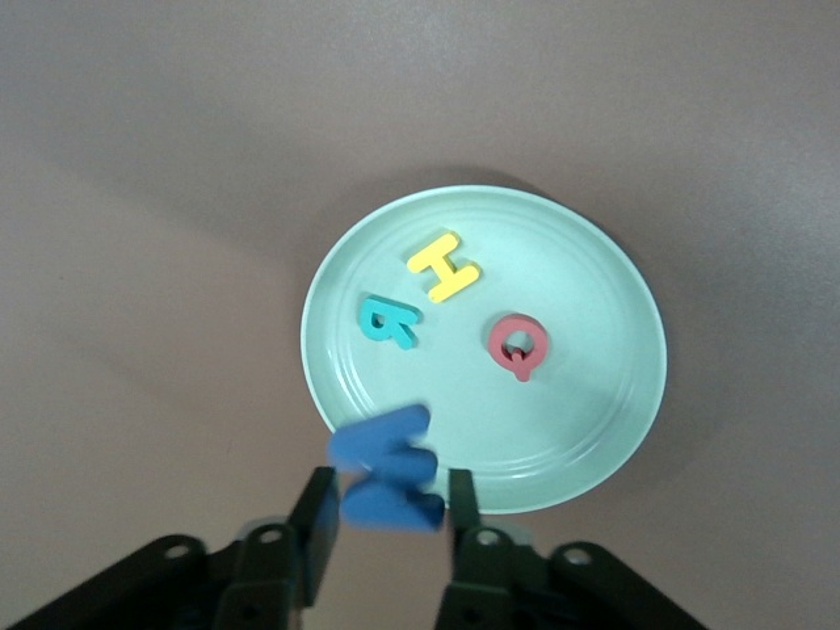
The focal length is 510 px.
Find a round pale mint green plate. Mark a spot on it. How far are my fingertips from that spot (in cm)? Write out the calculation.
Where the fingertips would meet: pixel (392, 512), depth ≈ 16.4 cm
Round pale mint green plate: pixel (538, 440), depth ≈ 30.9 cm
Forward = object depth − fingertip depth = 30.9 − 16.4 = 14.5 cm
Right of the fingertips ≈ 8.0 cm
Down from the fingertips ≈ 1.0 cm
Straight-line distance = √(forward² + right² + down²) = √(14.5² + 8.0² + 1.0²) = 16.6 cm
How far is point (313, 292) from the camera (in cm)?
28.2
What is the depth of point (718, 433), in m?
0.293
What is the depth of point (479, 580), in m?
0.097
